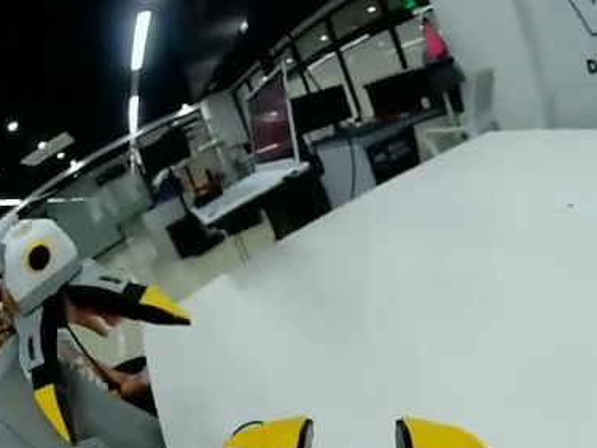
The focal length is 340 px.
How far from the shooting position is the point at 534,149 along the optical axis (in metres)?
0.66

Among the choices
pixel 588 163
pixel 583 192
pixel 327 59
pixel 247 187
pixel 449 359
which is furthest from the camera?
pixel 327 59

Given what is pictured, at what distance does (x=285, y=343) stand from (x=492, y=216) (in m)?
0.34

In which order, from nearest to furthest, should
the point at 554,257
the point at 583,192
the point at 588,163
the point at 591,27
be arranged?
1. the point at 554,257
2. the point at 583,192
3. the point at 588,163
4. the point at 591,27

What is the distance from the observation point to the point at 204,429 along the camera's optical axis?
268 millimetres

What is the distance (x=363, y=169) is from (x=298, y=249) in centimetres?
167.8

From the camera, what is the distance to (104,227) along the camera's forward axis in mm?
4692

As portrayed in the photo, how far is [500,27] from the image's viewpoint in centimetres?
161.6

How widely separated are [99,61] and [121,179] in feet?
7.29

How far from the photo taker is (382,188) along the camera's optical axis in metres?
0.75

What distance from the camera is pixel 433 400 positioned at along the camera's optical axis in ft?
0.69

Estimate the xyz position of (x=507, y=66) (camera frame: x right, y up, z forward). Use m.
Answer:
(1.282, 1.061, 1.692)

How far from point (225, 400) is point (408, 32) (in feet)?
12.08

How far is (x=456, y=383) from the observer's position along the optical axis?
21.5 cm

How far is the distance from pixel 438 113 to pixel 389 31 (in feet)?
5.30

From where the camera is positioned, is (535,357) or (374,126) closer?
(535,357)

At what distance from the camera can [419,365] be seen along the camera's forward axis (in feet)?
0.82

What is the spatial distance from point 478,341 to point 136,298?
11.30 inches

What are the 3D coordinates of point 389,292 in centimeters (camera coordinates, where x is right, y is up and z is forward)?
(10.2, -7.8, 36.7)

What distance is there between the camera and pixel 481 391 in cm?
19.7

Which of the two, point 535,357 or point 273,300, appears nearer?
point 535,357

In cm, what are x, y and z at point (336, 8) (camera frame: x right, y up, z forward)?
(35.4, 267.1, 354.5)

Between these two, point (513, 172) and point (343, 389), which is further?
point (513, 172)
